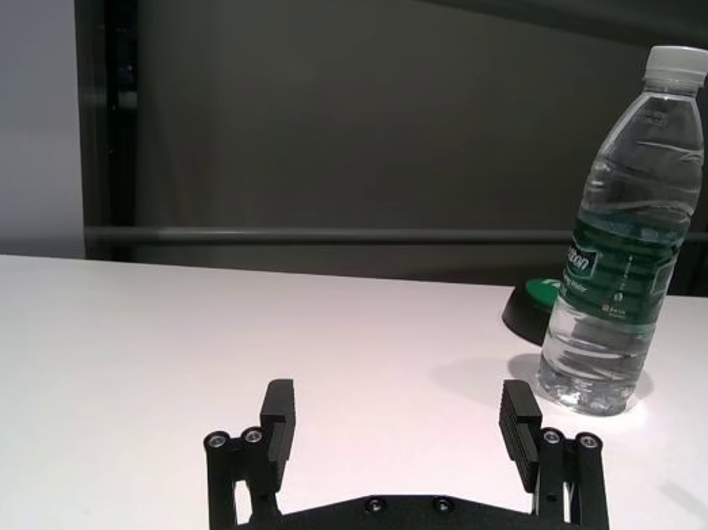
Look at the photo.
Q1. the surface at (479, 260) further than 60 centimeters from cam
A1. Yes

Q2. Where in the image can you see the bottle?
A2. (627, 254)

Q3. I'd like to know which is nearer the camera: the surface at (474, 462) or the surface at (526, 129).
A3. The nearer one is the surface at (474, 462).

